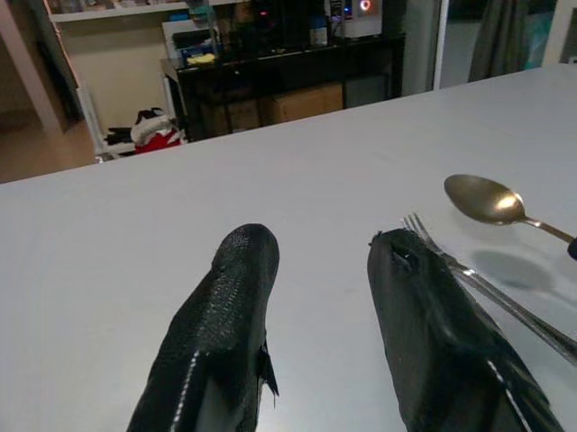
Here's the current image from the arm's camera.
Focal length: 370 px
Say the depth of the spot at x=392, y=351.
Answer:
84mm
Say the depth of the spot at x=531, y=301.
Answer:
269mm
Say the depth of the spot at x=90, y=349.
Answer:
268mm
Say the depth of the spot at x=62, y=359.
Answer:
263mm
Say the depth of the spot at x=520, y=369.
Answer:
61mm
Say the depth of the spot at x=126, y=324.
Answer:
286mm
